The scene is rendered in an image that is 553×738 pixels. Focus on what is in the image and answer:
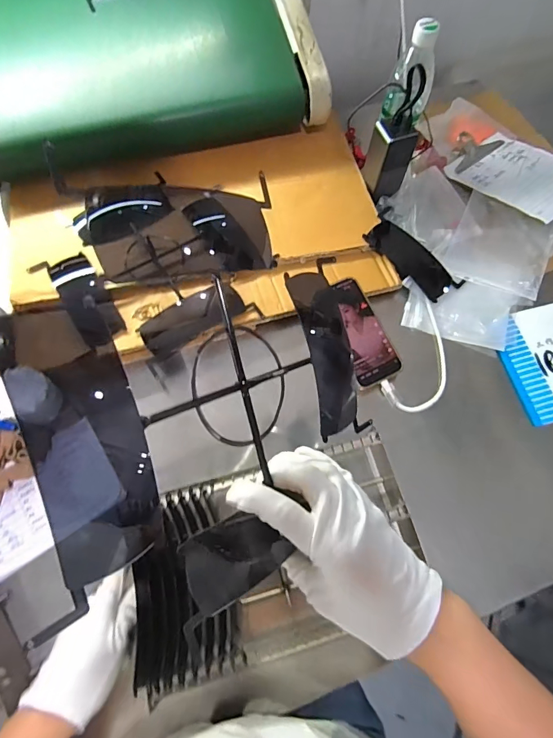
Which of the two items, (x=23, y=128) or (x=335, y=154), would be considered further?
(x=335, y=154)

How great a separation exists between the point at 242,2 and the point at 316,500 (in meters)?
0.808

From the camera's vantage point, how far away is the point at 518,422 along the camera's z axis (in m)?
0.572

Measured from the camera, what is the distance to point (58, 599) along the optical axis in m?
0.491

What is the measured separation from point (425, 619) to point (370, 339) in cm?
37.7

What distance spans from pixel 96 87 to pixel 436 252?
593 mm

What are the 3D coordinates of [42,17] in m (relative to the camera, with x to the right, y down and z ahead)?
(-0.377, -0.566, 0.660)

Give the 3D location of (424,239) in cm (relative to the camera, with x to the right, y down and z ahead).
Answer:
(24.6, -21.4, 67.8)

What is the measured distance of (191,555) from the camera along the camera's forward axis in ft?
1.170

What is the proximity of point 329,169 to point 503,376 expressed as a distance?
0.449 meters

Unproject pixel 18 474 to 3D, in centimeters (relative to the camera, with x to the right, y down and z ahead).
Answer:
(-33.6, 13.8, 53.4)

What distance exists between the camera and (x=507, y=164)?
27.80 inches

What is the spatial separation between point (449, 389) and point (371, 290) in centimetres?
18.8

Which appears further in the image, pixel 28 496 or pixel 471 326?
pixel 471 326

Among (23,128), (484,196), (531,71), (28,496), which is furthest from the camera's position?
(531,71)

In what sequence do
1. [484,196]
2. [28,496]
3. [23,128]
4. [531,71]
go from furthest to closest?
1. [531,71]
2. [484,196]
3. [23,128]
4. [28,496]

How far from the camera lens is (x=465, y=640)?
28.0 cm

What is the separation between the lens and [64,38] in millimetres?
654

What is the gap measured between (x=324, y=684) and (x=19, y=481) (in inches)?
18.56

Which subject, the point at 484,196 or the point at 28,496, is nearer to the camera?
the point at 28,496

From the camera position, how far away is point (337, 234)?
655 mm

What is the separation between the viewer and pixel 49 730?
1.069 ft

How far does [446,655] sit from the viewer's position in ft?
0.912
